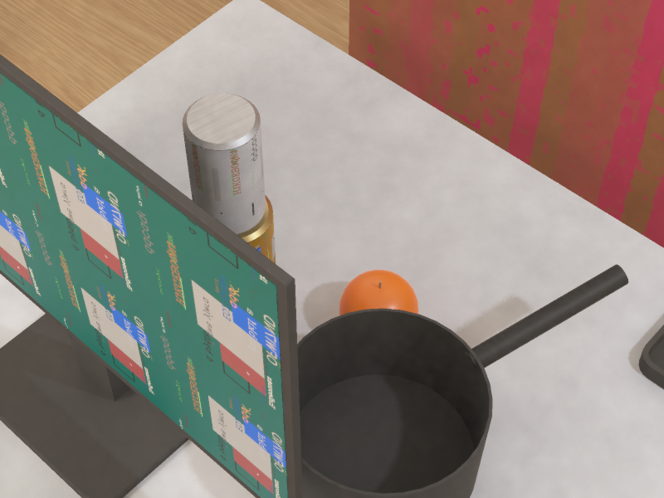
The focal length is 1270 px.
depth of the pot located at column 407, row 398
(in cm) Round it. Around 130 centimeters.
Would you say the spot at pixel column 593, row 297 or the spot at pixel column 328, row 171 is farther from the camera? The spot at pixel column 328, row 171.
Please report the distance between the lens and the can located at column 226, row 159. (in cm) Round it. Around 106 centimeters.
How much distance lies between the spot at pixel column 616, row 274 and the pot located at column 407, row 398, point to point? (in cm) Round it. Around 25 centimeters.
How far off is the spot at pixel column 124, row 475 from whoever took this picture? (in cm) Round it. Around 124 centimeters.
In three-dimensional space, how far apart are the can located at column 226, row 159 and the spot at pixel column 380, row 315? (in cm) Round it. Around 26 centimeters.
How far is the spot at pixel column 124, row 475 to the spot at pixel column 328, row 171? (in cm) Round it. Around 45 centimeters.
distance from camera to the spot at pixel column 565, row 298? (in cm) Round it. Around 121 centimeters.
